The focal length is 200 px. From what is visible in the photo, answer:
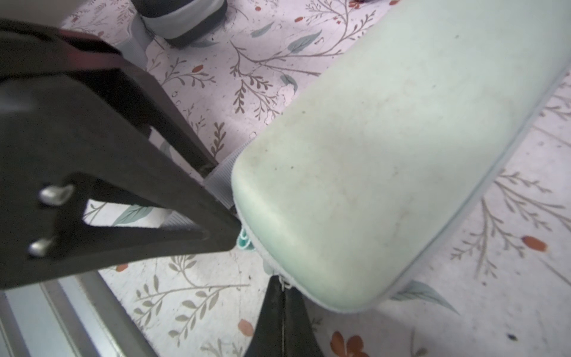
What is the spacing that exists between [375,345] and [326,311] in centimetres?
2.3

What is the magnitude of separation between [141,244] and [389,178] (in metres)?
0.100

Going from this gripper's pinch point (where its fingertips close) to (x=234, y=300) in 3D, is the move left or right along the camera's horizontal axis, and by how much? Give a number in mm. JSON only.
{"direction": "left", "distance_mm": 26}

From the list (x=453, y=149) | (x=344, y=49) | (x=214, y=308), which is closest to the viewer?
(x=453, y=149)

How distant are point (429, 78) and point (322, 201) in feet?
0.249

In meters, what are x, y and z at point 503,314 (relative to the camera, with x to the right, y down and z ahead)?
(0.091, 0.054, 0.082)

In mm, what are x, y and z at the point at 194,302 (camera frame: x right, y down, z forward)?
(-48, 65, 108)

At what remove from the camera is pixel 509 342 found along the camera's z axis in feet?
0.259

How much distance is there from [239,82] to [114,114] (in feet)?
0.392

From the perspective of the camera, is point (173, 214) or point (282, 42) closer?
point (173, 214)

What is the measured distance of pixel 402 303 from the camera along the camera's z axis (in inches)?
3.55

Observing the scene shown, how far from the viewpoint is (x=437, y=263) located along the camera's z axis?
9.3 centimetres

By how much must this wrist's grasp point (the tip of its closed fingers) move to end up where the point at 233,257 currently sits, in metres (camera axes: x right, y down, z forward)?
(-0.029, -0.007, 0.018)

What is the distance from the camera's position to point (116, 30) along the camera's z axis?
0.242m

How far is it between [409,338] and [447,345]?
1.4cm

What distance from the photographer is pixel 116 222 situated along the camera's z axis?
0.139 metres

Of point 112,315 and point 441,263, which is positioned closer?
point 441,263

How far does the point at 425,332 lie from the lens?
85 mm

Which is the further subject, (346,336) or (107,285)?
(107,285)

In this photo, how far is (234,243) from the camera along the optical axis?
0.331 ft

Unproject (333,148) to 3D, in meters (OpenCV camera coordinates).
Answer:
(0.022, -0.011, 0.088)

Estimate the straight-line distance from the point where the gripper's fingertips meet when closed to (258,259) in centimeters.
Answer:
2.2

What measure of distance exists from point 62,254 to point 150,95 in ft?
0.216

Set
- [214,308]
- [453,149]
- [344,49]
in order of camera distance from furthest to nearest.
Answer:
[344,49] → [214,308] → [453,149]

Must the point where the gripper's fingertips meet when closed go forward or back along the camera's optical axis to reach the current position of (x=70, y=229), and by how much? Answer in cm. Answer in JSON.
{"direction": "back", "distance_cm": 2.4}

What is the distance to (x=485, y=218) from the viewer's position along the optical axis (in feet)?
0.315

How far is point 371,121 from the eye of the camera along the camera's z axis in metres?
0.090
